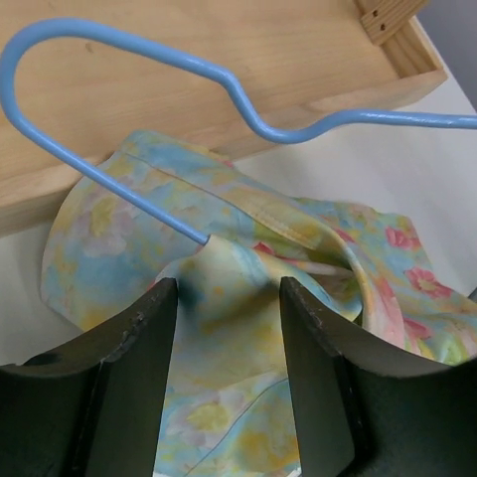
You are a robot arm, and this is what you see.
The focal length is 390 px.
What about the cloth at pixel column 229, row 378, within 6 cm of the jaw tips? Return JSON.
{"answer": true}

